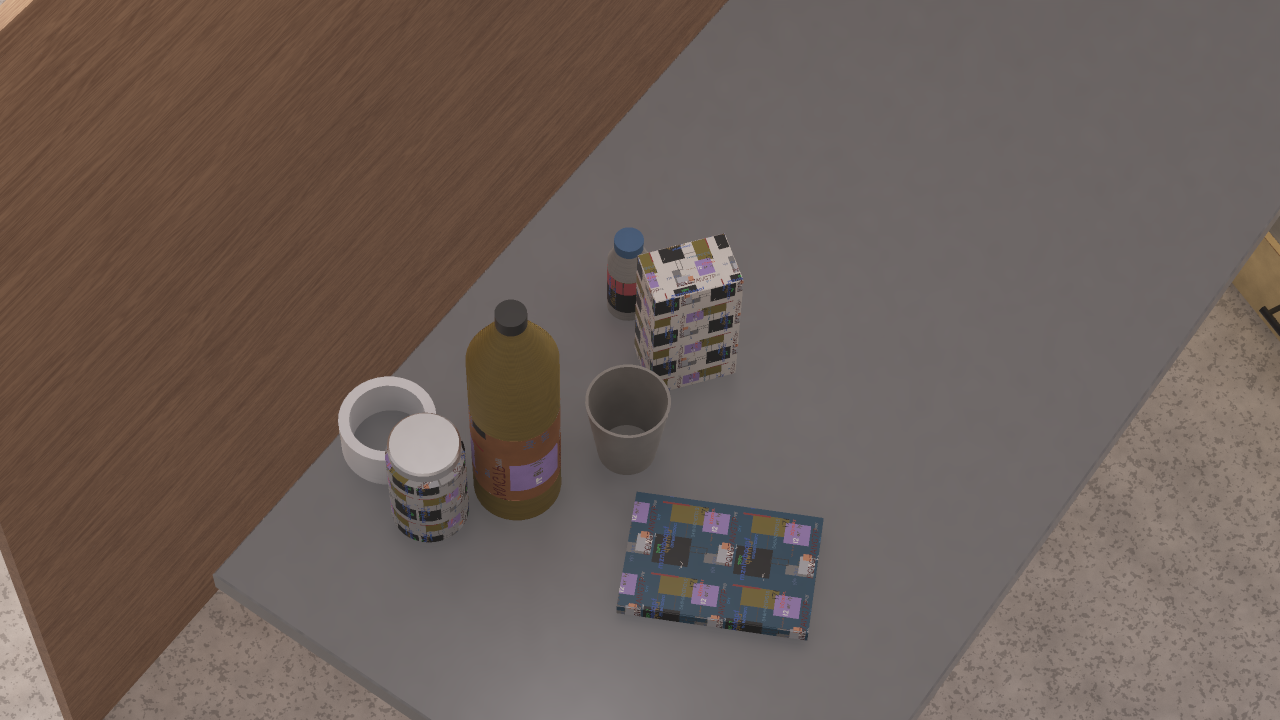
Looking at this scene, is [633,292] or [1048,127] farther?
[1048,127]

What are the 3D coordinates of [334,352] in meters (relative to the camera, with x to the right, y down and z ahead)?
(-0.388, -0.010, 3.553)

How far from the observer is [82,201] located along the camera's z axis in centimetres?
281.8

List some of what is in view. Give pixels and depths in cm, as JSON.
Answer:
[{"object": "book", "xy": [720, 566], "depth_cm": 273.8}, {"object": "box", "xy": [688, 311], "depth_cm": 274.4}]

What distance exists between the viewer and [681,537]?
2.754 metres

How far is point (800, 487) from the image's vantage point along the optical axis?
280.4 centimetres

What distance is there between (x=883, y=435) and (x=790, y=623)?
0.244 meters

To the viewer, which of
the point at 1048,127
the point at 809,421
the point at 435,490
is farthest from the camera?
the point at 1048,127

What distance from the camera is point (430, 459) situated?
2660 millimetres

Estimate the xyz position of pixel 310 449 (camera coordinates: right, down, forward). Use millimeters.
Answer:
(-430, 117, 3651)

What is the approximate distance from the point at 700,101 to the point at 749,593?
2.009 ft

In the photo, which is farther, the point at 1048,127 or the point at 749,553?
the point at 1048,127

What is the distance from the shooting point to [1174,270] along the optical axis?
9.683 feet

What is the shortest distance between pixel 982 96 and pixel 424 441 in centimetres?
79.5

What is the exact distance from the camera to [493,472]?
106.60 inches

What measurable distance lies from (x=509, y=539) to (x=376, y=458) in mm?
154

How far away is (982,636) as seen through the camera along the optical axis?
11.866 feet

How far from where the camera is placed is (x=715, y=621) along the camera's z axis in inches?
106.67
